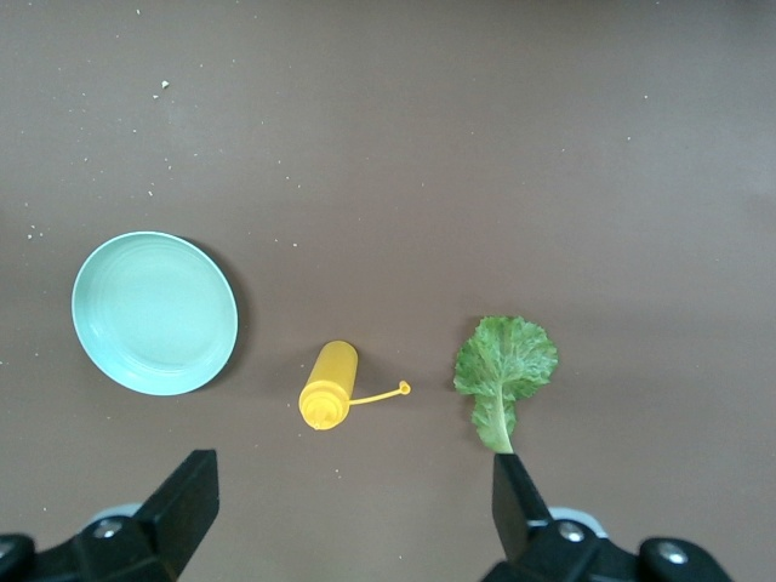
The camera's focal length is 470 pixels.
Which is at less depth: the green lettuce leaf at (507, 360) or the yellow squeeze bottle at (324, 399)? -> The yellow squeeze bottle.
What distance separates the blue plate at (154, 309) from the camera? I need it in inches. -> 22 in.
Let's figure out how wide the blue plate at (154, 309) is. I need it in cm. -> 20 cm.
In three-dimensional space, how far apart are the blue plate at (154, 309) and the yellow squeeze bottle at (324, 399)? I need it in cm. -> 28 cm.
